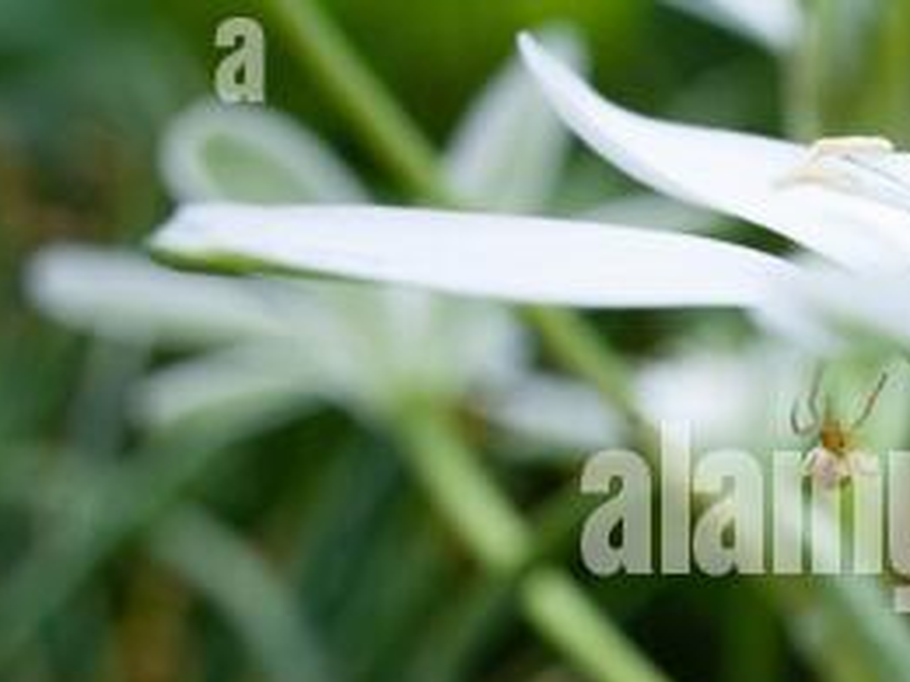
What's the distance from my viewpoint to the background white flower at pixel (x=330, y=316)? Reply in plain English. Its depth is about 0.223 m.
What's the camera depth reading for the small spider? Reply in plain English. Roughly 0.129 m.
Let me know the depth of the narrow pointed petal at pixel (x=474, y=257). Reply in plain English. That's 0.119 m.
